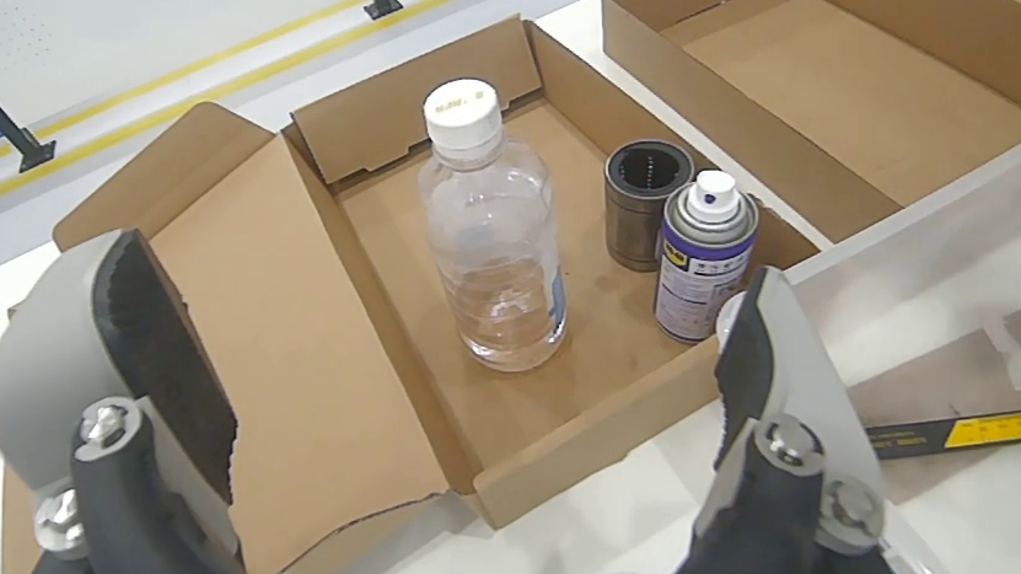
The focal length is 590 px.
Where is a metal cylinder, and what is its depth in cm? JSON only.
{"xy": [641, 171], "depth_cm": 36.4}
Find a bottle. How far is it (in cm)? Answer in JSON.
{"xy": [483, 184], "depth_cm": 25.2}
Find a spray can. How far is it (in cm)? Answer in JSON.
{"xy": [707, 229], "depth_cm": 27.8}
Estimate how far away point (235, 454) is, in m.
0.30
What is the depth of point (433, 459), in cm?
26.5
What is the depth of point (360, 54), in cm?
219.9
